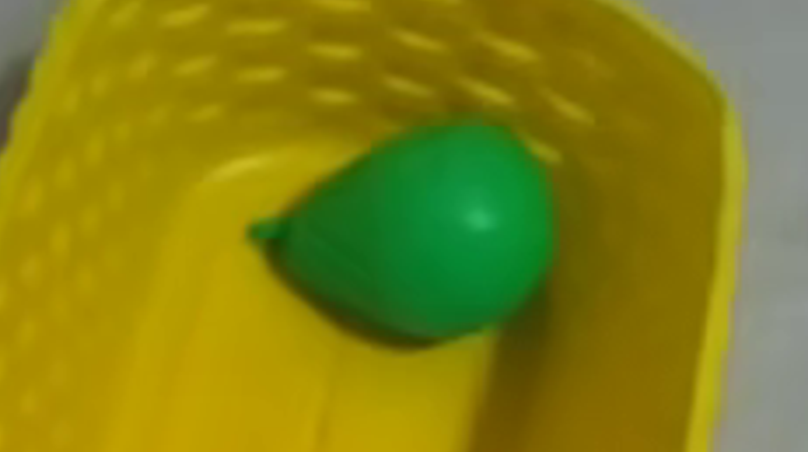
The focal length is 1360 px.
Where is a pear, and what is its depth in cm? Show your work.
Pixel: (417, 233)
Endpoints: (368, 154), (483, 330)
Size in pixels = √((483 − 368)² + (330 − 154)²) = 210 px
Physical size ≈ 6.6 cm
Distance from the camera = focal length × physical size ÷ size in pixels = 1360 × 6.6 ÷ 210 = 42.7 cm
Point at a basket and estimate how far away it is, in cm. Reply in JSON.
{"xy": [33, 310], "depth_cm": 37.8}
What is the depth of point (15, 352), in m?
0.37
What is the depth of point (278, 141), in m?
0.47
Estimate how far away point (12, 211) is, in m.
0.35
